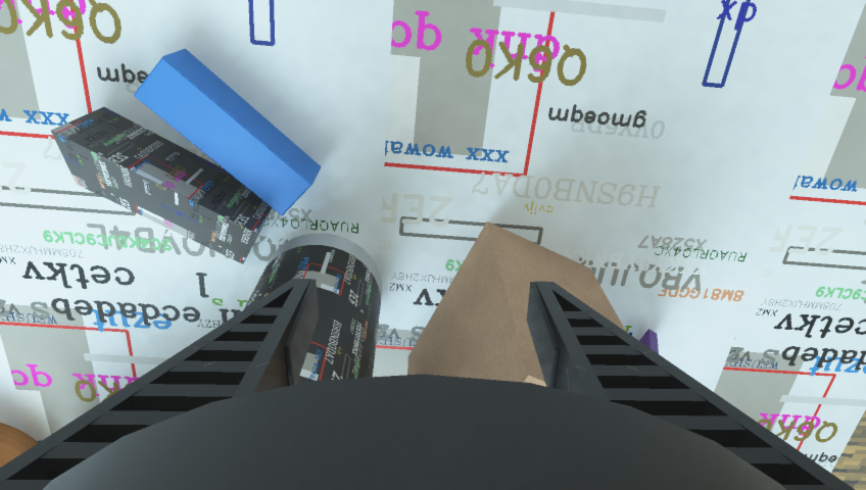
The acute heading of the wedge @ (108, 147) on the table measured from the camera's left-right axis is 31 degrees.
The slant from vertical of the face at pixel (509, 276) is 0 degrees.
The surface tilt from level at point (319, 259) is 90 degrees.
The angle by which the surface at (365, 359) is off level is 90 degrees.
